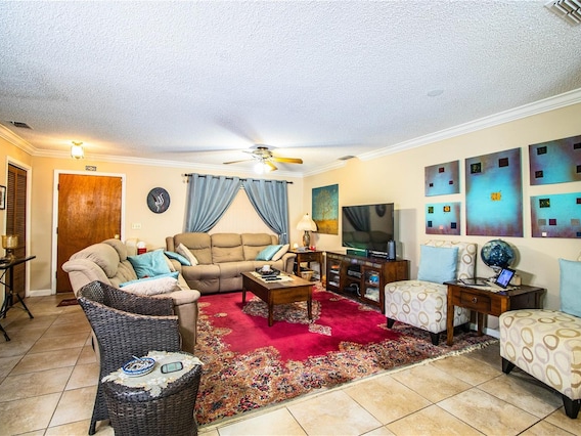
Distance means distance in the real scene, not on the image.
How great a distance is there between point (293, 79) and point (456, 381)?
8.96ft

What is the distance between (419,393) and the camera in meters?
2.08

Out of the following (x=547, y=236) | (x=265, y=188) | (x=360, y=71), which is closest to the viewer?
(x=360, y=71)

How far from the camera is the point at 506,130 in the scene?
299 cm

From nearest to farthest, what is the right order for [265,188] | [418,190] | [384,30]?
[384,30]
[418,190]
[265,188]

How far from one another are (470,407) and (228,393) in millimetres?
1669

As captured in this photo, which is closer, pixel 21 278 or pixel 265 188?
pixel 21 278

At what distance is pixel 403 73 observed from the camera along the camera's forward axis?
2229mm

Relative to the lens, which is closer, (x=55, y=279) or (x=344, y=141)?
(x=344, y=141)

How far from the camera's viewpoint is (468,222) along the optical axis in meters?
3.30

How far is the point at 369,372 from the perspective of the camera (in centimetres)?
238

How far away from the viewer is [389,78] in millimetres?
2315

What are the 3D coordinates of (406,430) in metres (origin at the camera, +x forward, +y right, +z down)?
(1.72, 0.70, 1.28)

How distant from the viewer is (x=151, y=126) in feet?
12.0

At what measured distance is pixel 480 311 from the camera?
256 cm

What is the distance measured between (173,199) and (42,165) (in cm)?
205

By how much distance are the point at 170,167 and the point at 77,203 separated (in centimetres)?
164

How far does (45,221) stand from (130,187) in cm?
137

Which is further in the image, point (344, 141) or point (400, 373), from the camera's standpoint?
point (344, 141)

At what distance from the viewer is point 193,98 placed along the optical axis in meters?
2.79

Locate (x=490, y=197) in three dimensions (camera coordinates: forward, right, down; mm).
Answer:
(3097, 2201, -231)

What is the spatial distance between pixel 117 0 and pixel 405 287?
332 cm

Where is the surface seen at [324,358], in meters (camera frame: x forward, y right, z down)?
(2.61, 0.31, 1.27)
